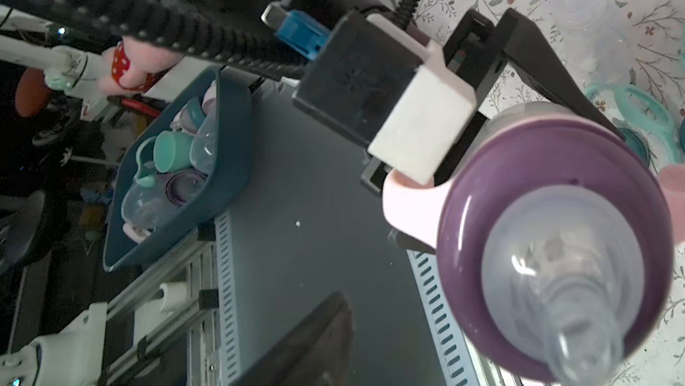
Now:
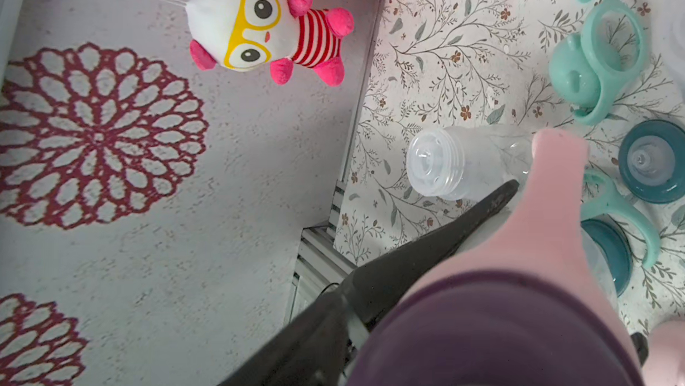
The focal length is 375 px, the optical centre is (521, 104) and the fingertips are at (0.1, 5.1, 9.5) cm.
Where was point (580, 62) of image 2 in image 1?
out of view
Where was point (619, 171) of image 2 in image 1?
[682, 122]
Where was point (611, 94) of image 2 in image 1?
out of view
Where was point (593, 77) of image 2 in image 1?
out of view
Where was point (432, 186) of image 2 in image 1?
[564, 13]
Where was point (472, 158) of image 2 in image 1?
[600, 21]
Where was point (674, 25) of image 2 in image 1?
out of view
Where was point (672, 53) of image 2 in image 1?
out of view
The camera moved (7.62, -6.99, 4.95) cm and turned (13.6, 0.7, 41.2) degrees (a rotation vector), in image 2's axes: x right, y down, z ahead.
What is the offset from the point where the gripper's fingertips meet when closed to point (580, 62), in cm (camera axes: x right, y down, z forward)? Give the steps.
Same point in image 1: out of view, so can't triangulate
Depth by eye ≈ 33.8 cm
Right of the camera ≈ 5.3 cm
Down from the camera ≈ -3.6 cm
From the fingertips = (right, down, depth) - fingertips = (5.3, -3.6, 33.8) - (0.1, 5.1, 9.5) = (5.2, -8.7, 24.3) cm
Between the fingers? no
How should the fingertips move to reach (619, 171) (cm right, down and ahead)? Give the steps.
Same point in image 1: (682, 122)
Lens distortion: small
Corrected for the turn = (682, 122) rotated by (-13.6, -0.7, -41.2) degrees = (680, 95)
Shift in y = 95 - 171 = -76 px
Pixels from centre = 95 - 104 = -9 px
Depth = (focal length × move down - pixels from centre × move ahead) / shift = (375 × (-6.99) - (-9) × 4.95) / (-76) = (-2621.25 - (-44.55)) / (-76) = -2576.7 / (-76) = 33.9 cm
Right of the camera ≈ 8.9 cm
Down from the camera ≈ 5.6 cm
From the fingertips = (right, down, depth) - fingertips = (8.9, 5.6, 33.9) - (0.1, 5.1, 9.5) = (8.8, 0.5, 24.4) cm
Between the fingers? no
